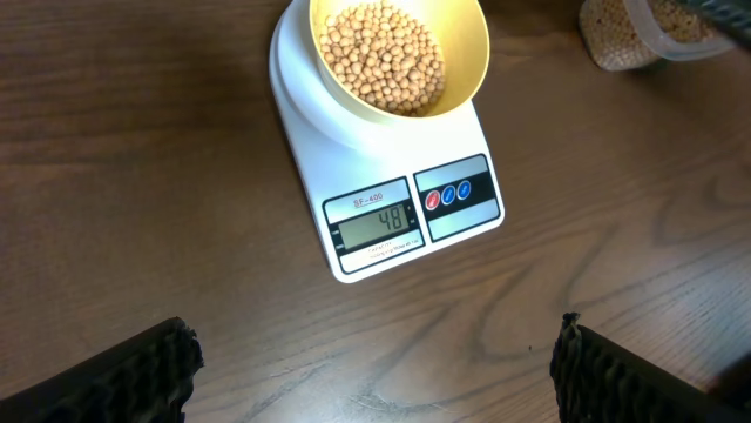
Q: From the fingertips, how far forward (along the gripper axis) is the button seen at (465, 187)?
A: 21 cm.
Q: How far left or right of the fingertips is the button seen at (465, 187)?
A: 7 cm right.
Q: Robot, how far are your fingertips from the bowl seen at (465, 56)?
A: 23 cm.
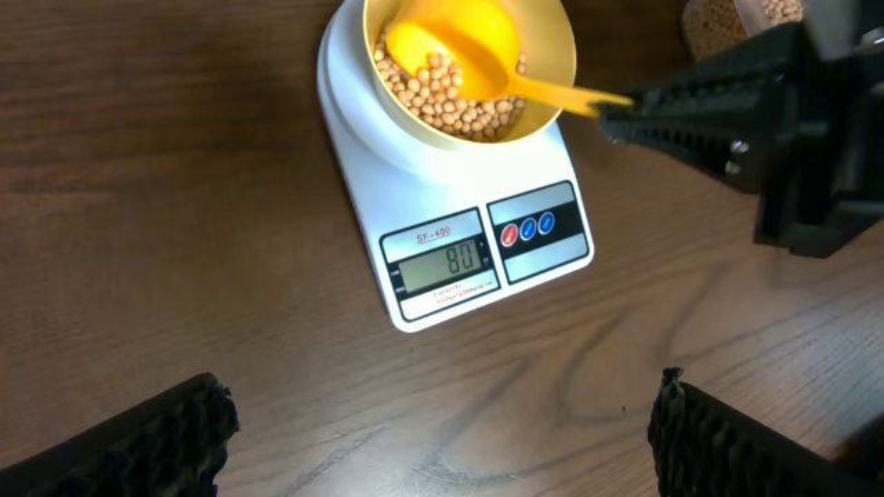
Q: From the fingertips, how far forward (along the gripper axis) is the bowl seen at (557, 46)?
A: 21 cm.
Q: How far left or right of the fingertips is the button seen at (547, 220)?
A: 7 cm right.
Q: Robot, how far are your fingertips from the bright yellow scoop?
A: 20 cm.
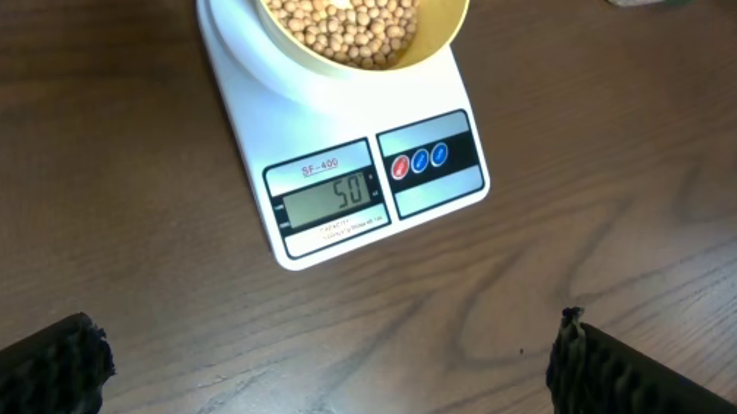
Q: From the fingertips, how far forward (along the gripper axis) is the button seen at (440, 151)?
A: 21 cm.
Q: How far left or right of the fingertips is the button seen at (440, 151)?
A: 7 cm right.
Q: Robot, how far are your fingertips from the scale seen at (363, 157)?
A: 20 cm.
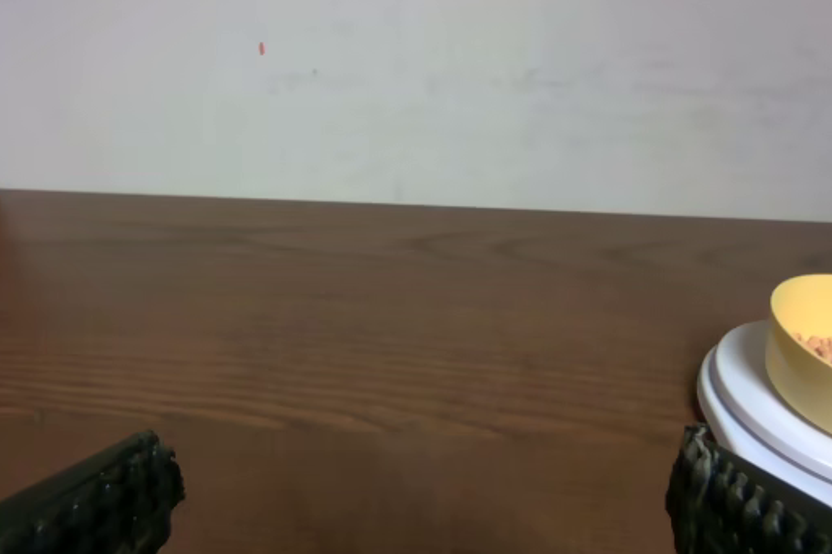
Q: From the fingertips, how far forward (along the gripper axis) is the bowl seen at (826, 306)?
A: 22 cm.
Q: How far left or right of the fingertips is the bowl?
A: 25 cm right.
